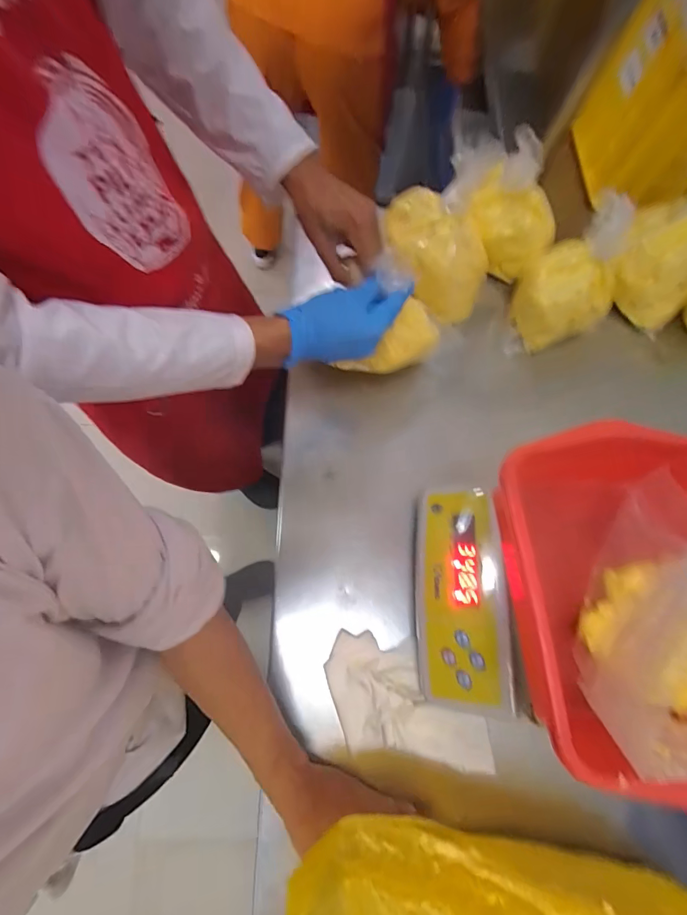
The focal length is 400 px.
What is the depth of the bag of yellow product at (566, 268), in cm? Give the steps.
Endpoints: (510, 322), (634, 208)
Real size ≈ 23.9 cm
Apparent size = sqrt((634 - 510)^2 + (322 - 208)^2) = 168 px
Distance from the camera = focal length * real size / apparent size = 400 * 23.9 / 168 = 56.9 cm
